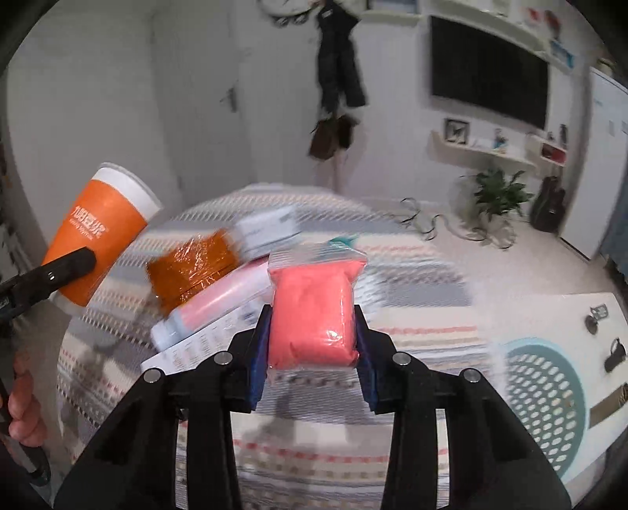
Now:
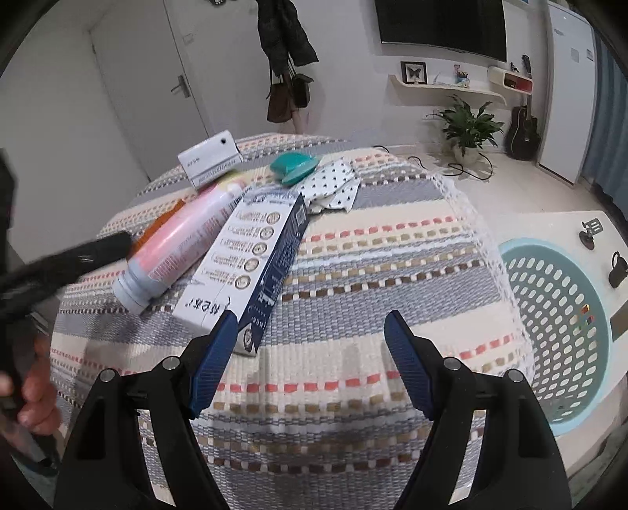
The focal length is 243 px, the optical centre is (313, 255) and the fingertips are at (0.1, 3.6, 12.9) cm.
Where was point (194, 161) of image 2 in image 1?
[255, 233]
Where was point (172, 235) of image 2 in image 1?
[219, 298]
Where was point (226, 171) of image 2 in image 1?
[281, 250]
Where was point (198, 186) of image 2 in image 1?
[253, 257]
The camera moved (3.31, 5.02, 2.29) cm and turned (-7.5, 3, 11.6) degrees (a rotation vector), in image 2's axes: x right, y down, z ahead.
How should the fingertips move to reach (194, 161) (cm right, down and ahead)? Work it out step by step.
Same point in image 1: (255, 233)
Lens distortion: too large to triangulate
Depth by eye ≈ 18.5 cm
Right of the camera ≈ -10.6 cm
Down from the camera ≈ -8.3 cm
From the fingertips = (right, down, depth) − fingertips = (-10.6, -8.3, 18.5) − (0.1, 3.6, 12.9) = (-10.7, -11.9, 5.6) cm
Between the fingers? no
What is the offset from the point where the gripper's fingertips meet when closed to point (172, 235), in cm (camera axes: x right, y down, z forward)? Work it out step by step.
Same point in image 1: (219, 298)
Lens distortion: too large to triangulate
Depth by eye ≈ 17.8 cm
Right of the camera ≈ -11.9 cm
Down from the camera ≈ -1.6 cm
From the fingertips = (right, down, depth) − fingertips = (-11.9, -1.6, 17.8) − (0.1, 3.6, 12.9) = (-12.0, -5.2, 4.9) cm
Between the fingers? no
